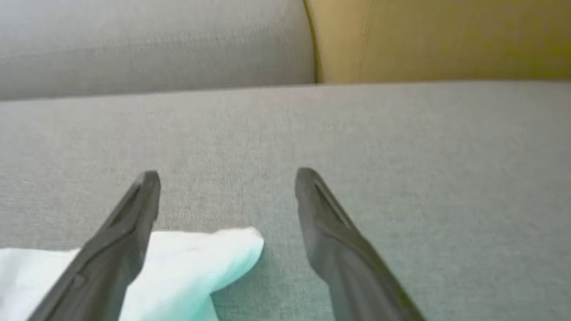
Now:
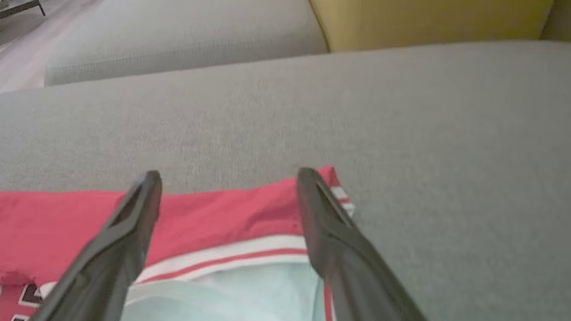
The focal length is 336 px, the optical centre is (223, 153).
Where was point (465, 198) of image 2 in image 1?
out of view
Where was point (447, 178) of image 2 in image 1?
out of view
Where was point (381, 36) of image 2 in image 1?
[397, 50]
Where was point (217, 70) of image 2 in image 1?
[132, 127]
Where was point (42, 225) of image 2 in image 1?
out of view
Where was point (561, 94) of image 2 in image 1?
out of view
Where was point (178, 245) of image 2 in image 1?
out of view
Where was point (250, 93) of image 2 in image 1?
[174, 214]
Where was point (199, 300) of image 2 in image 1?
out of view
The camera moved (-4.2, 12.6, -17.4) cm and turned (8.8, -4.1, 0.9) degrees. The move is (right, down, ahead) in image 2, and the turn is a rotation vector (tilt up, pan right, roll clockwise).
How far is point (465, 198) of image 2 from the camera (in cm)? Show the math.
Same point in image 1: out of view, so can't triangulate
Depth by eye ≈ 21.6 cm
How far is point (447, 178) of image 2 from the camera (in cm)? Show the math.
Same point in image 1: out of view, so can't triangulate
Depth by eye ≈ 23.0 cm
